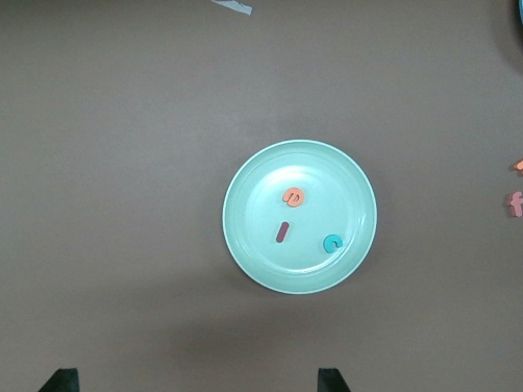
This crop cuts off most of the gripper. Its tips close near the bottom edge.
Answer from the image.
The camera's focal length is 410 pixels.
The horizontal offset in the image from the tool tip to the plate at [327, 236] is 145 mm to the right.
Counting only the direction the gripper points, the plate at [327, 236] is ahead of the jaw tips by 373 mm.
